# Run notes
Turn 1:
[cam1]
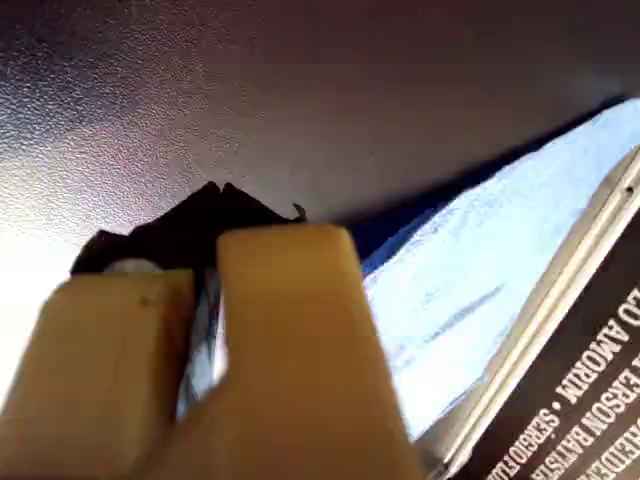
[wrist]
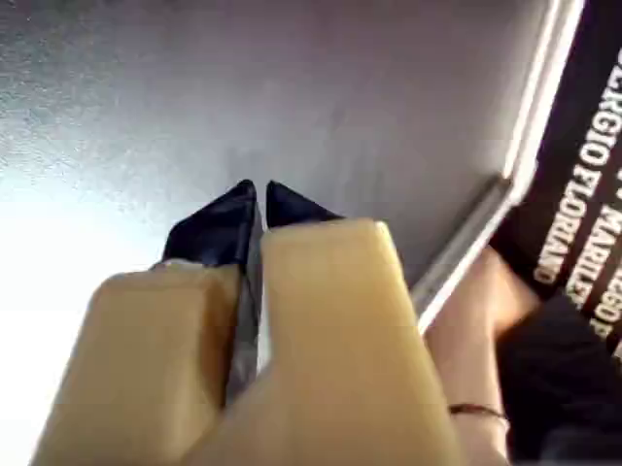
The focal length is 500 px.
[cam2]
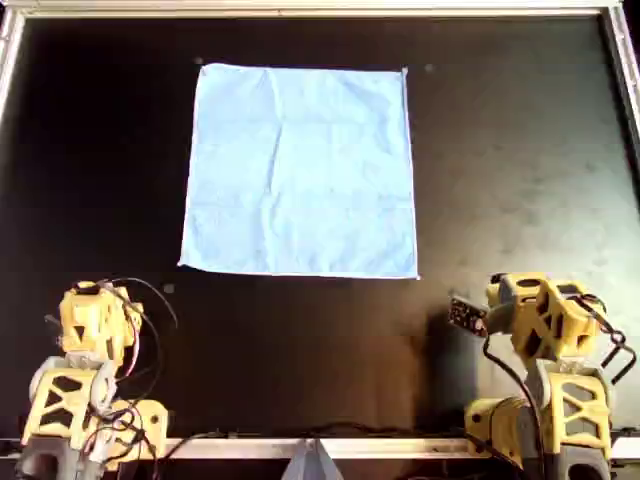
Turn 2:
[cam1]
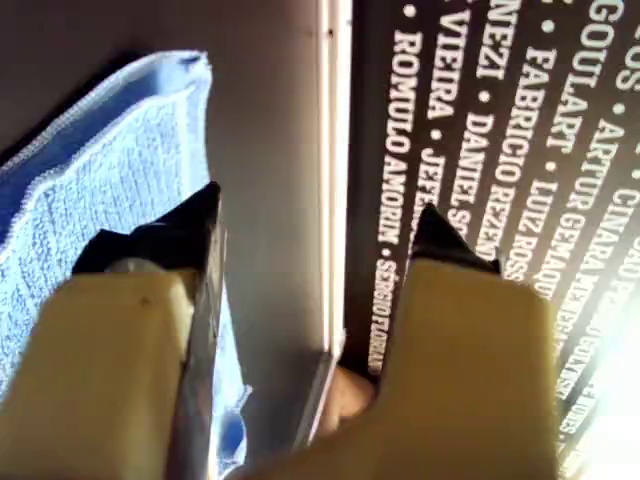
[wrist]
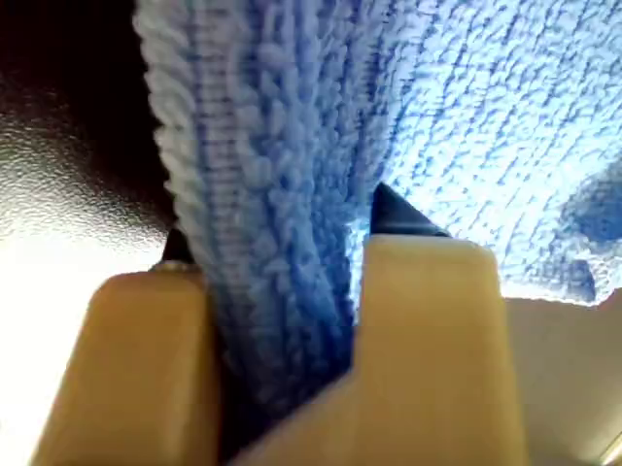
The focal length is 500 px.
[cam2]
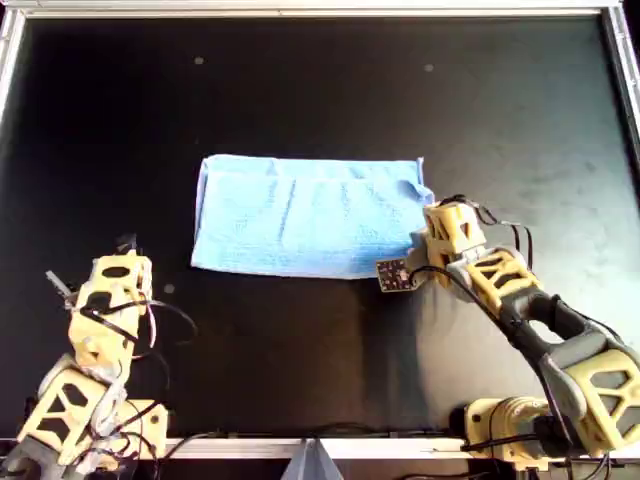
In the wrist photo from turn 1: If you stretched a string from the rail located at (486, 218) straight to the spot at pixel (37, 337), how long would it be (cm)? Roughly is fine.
42 cm.
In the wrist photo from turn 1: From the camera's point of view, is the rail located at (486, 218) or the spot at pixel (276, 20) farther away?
The rail located at (486, 218).
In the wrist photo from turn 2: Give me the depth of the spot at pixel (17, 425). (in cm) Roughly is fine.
19 cm.
